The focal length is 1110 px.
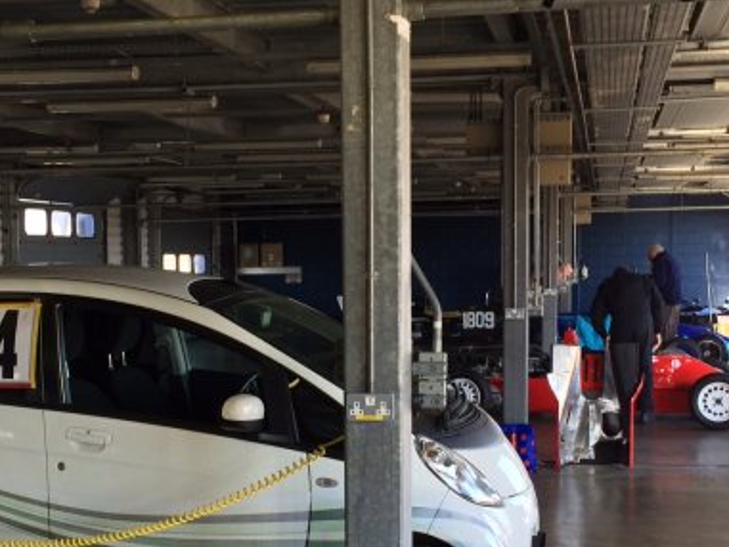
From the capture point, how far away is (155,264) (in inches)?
925

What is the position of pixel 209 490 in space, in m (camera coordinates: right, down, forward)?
(-0.67, 0.94, 4.74)

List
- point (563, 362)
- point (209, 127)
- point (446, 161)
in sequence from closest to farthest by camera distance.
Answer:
point (563, 362) → point (209, 127) → point (446, 161)

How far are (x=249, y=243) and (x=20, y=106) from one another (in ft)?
61.5

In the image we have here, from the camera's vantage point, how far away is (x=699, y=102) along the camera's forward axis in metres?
12.3

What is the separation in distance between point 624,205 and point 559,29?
2144 cm

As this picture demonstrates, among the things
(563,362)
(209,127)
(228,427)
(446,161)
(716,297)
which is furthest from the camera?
(716,297)

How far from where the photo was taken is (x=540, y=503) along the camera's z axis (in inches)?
336

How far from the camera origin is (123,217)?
23.1 meters

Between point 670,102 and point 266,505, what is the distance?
884 centimetres

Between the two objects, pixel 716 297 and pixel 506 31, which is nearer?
pixel 506 31

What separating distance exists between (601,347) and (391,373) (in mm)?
10804

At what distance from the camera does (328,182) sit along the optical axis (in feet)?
77.9

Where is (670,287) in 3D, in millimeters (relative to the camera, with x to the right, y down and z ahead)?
(3944, 194, 14420)

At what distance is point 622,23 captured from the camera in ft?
25.0

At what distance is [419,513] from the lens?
15.1 ft

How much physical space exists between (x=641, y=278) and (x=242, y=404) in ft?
26.0

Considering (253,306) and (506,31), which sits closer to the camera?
(253,306)

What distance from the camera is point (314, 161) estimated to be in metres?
18.2

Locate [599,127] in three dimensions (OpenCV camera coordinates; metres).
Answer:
(2.59, -1.60, 12.46)

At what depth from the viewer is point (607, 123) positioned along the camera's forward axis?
12.1 m

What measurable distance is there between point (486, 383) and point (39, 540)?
856 centimetres

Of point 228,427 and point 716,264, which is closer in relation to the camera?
point 228,427
